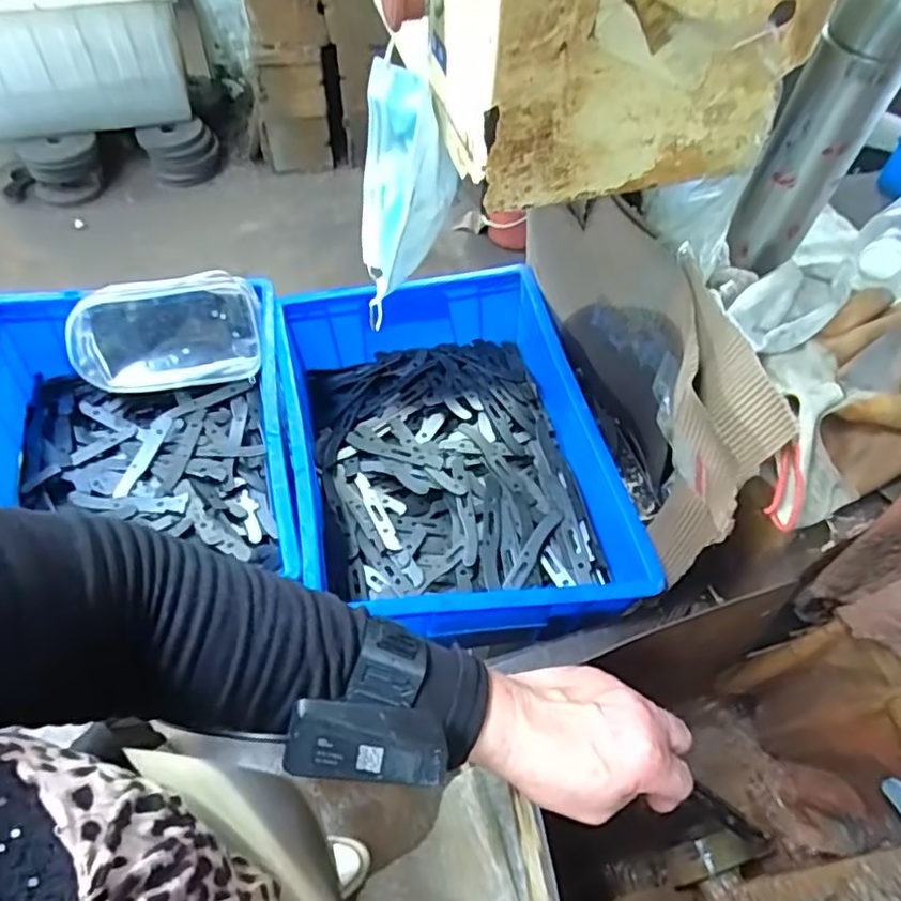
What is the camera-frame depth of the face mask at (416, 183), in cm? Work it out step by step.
Edge pixels: (391, 35), (378, 329)
Actual size across the line of sight ≈ 22.4 cm
Size in pixels = √((391 − 378)² + (329 − 35)²) = 294 px
Focal length ≈ 660 px
Distance from the camera = focal length × actual size ÷ size in pixels = 660 × 22.4 ÷ 294 = 50.3 cm
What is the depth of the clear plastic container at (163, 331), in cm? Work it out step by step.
Edge pixels: (66, 347), (261, 321)
Actual size across the line of sight ≈ 21.9 cm
Size in pixels = √((261 − 66)² + (347 − 321)²) = 197 px
Distance from the camera = focal length × actual size ÷ size in pixels = 660 × 21.9 ÷ 197 = 73.4 cm
